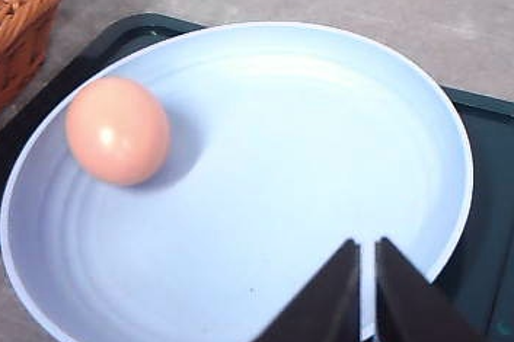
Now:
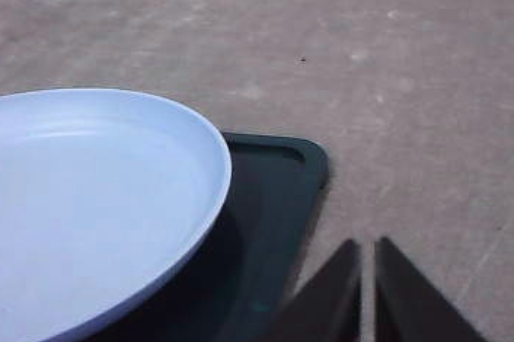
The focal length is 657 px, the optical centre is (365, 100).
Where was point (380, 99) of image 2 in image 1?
out of view
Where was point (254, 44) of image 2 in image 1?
out of view
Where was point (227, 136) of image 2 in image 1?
[449, 93]
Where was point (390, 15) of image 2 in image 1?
out of view
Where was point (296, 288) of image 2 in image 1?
out of view
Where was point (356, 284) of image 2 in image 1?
on the gripper
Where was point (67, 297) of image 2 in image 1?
hidden
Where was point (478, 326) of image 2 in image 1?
out of view
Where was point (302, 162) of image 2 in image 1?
out of view
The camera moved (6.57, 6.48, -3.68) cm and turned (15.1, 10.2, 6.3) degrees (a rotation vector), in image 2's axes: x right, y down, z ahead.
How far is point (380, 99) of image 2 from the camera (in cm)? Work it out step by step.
Match in image 1: out of view, so can't triangulate
Depth by eye: about 42.6 cm
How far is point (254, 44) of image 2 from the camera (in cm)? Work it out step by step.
Match in image 1: out of view, so can't triangulate
Depth by eye: about 49.4 cm
